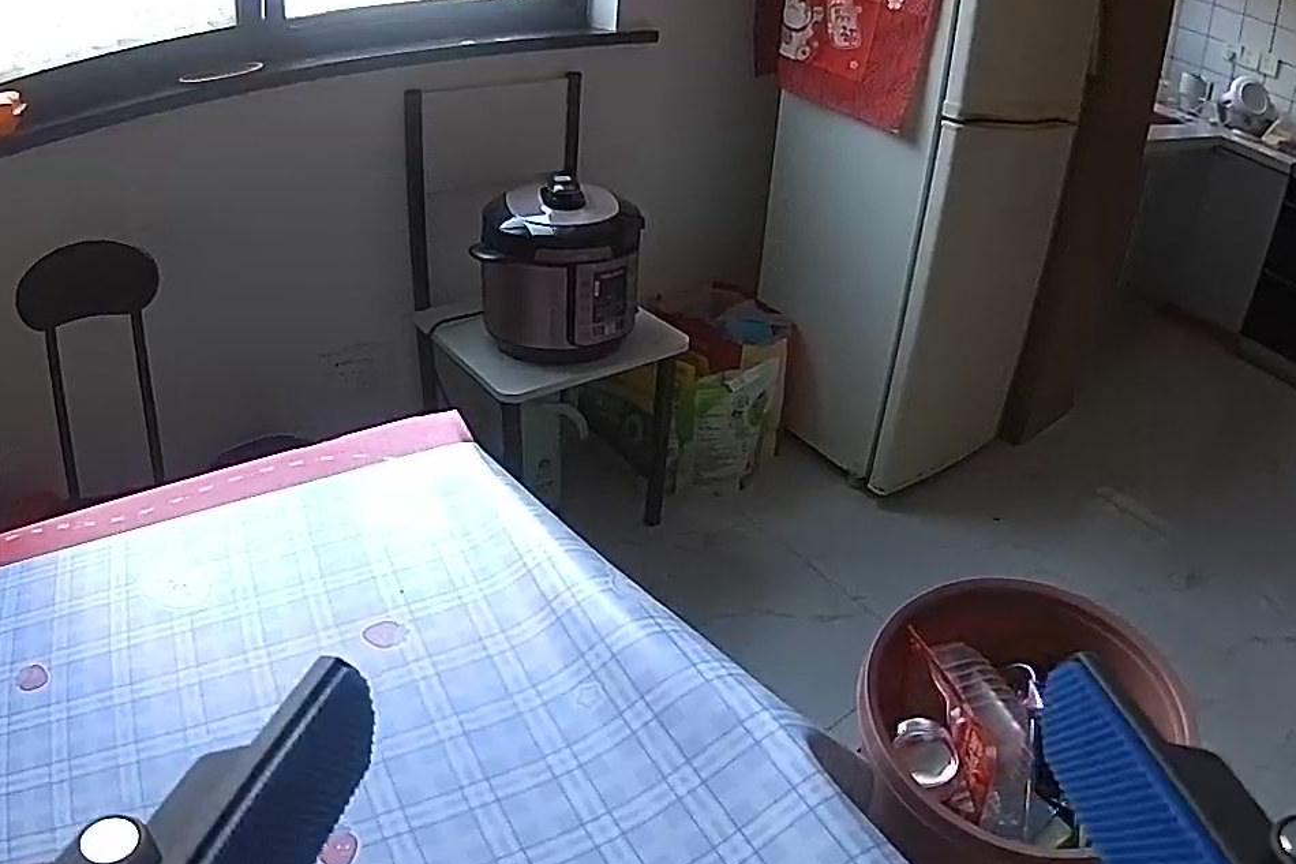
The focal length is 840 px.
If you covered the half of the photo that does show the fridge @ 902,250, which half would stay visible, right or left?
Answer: left
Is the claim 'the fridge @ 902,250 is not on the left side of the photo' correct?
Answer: yes
